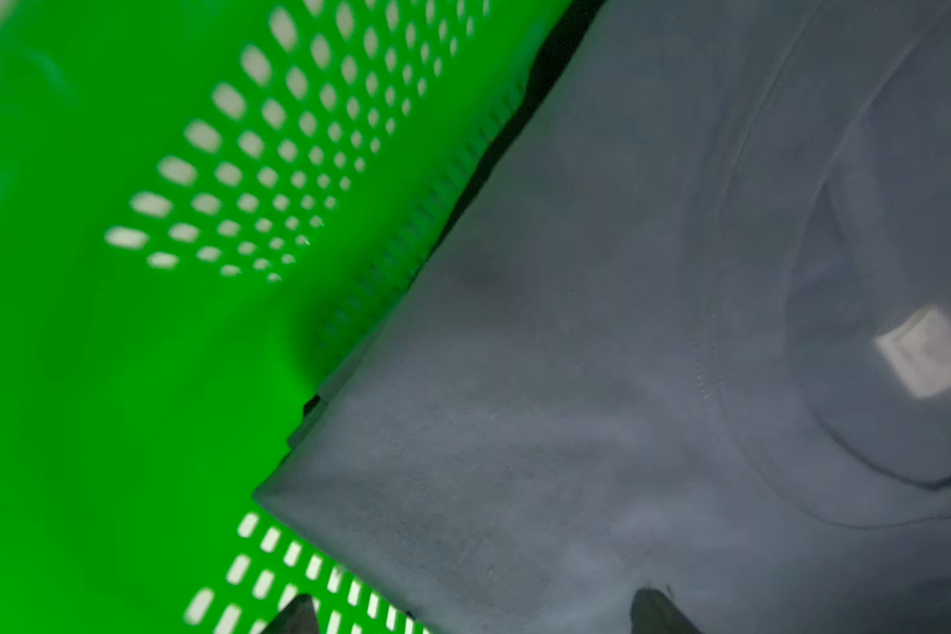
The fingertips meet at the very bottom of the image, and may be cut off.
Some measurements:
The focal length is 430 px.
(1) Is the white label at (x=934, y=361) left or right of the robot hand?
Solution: Right
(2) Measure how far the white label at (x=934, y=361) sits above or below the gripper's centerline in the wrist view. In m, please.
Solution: Up: 0.026 m
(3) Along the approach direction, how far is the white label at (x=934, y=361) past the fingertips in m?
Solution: Approximately 0.067 m
